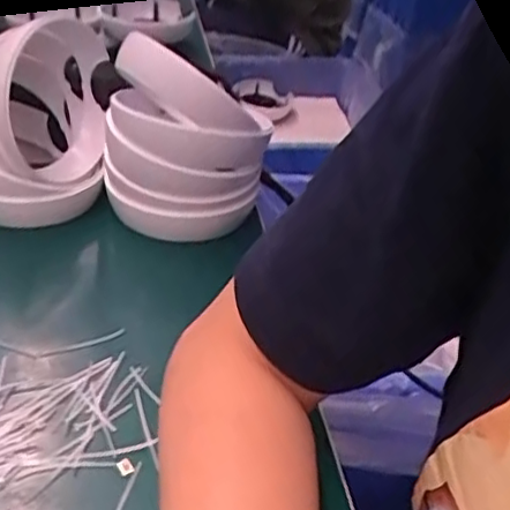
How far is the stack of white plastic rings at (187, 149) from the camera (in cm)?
52.5
